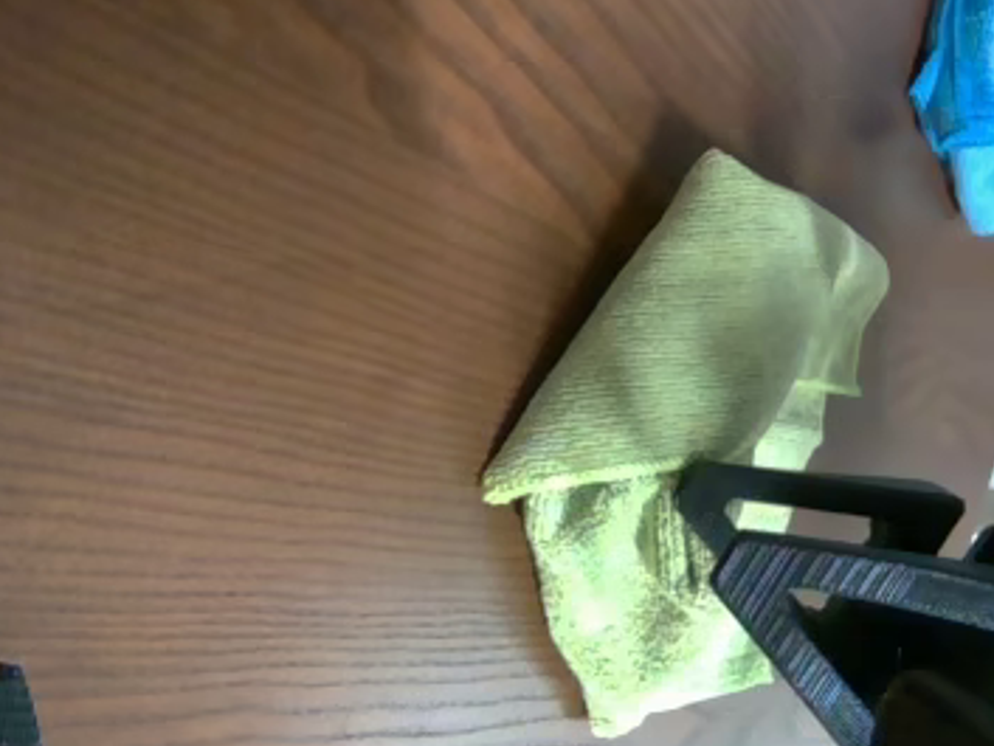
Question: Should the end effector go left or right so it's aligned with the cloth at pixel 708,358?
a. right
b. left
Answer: a.

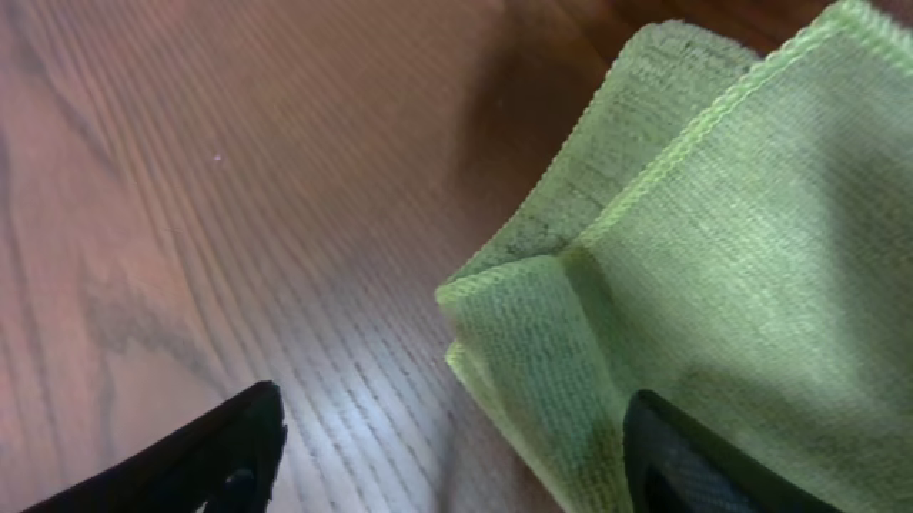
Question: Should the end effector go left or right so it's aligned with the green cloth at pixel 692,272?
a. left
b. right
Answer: b.

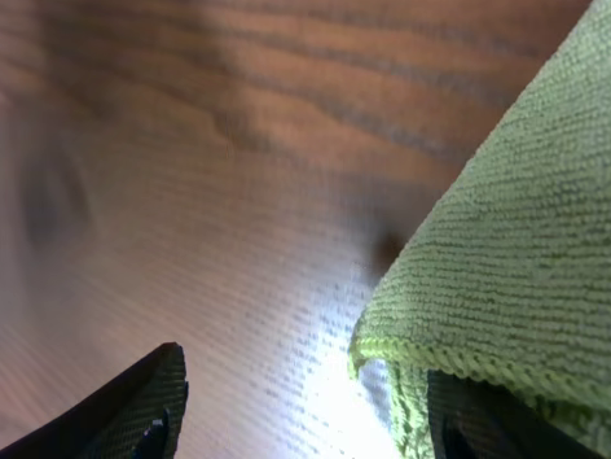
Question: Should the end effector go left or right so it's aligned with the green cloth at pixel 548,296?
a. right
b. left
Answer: a.

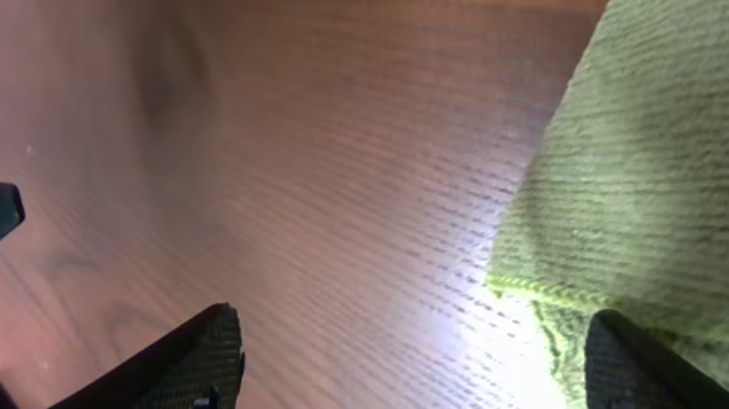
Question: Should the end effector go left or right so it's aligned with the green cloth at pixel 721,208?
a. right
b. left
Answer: a.

